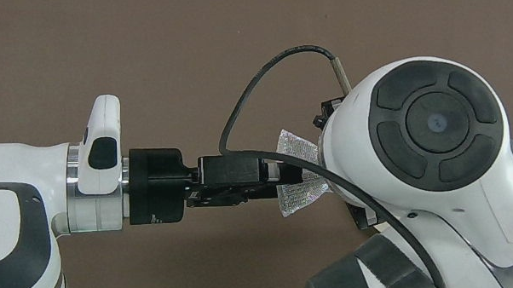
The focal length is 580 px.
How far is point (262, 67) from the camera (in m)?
0.87
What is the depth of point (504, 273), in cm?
31.8
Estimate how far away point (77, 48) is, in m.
0.88
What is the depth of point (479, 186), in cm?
29.3
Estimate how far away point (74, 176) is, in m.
0.52
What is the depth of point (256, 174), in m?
0.54
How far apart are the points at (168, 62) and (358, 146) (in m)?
0.63
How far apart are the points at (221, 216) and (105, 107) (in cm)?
35.2
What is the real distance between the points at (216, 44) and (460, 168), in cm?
65.2
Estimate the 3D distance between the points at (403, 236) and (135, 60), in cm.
66.3
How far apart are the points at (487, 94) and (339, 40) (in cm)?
59.5
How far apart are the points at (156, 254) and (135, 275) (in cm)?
4.3
